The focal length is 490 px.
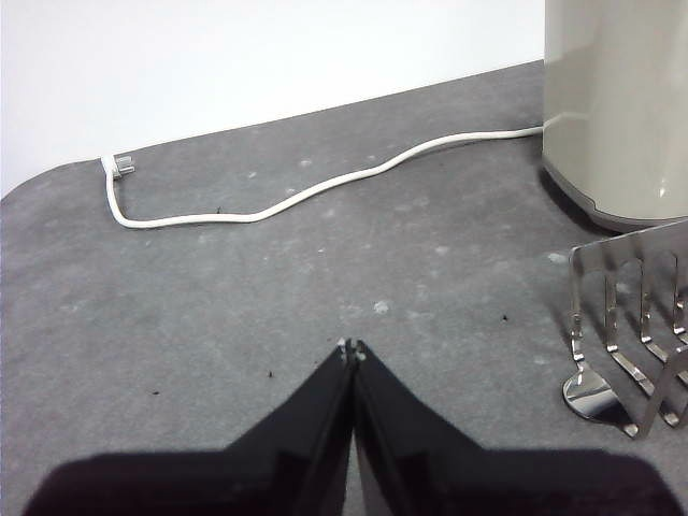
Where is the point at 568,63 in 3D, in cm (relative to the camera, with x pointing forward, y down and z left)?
(32.5, -12.9, -14.3)

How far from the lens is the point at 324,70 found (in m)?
0.693

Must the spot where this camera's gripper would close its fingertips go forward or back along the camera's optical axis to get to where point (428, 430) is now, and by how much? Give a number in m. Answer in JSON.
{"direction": "back", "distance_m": 0.049}

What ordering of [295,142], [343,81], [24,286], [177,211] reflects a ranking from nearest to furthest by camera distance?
[24,286], [177,211], [295,142], [343,81]

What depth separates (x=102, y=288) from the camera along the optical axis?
0.416 m

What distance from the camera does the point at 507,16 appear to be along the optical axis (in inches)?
27.38

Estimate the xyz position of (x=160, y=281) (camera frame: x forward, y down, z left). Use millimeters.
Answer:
(408, 19, 159)

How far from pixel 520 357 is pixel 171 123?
1.996ft

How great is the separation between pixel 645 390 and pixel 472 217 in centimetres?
19.2

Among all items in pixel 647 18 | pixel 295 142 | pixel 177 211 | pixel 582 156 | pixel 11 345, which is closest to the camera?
pixel 647 18

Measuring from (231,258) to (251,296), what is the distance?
0.215 ft

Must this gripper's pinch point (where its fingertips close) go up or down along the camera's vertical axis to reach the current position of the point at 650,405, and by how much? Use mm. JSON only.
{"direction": "down", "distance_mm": 37}

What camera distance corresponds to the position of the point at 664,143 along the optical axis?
280 millimetres

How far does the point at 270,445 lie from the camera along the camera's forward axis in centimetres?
8.0

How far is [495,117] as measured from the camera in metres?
0.566

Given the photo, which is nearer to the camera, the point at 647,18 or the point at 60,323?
the point at 647,18

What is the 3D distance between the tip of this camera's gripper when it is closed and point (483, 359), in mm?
158

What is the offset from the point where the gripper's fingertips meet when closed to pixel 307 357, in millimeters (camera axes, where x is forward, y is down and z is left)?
(166, 34, 27)

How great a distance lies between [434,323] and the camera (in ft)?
0.990

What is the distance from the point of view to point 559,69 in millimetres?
342

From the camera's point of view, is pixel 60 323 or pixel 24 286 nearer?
pixel 60 323

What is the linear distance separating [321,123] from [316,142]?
0.227ft

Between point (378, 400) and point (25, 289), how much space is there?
0.457m

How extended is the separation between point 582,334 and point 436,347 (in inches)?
3.11

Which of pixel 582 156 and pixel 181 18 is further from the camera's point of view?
pixel 181 18

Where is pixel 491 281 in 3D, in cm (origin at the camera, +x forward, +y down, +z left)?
(32.5, 1.5, -9.3)

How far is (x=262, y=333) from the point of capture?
1.069ft
